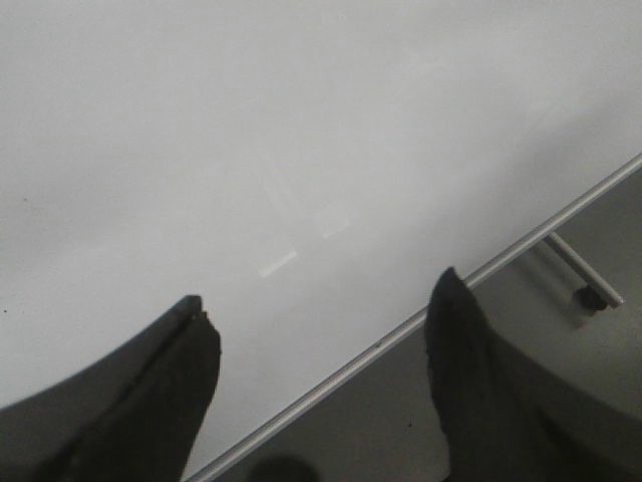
How much distance separates the camera from the spot at pixel (47, 454)?
a. 0.060 meters
b. 0.130 meters
c. 0.028 meters
-> a.
How much distance separates the camera from the spot at pixel (319, 80)?
a. 0.595 meters
b. 1.038 meters
c. 0.341 meters
-> c.
How much distance separates the camera from the spot at pixel (540, 324)?
a. 1.854 meters
b. 0.799 meters
c. 1.217 meters
-> c.
How much distance separates the camera from the spot at pixel (105, 17)?
a. 0.266 meters
b. 0.146 meters
c. 0.483 meters
-> a.
How much distance separates the camera from the spot at pixel (530, 334)?
a. 1.205 meters
b. 2.032 meters
-> a.
How much distance separates the camera from the spot at pixel (545, 356)?
a. 2.658 meters
b. 1.771 meters
c. 3.988 meters
d. 1.180 meters
-> d.
Camera distance of the spot at pixel (565, 147)?
a. 0.236 meters
b. 0.488 meters
-> b.
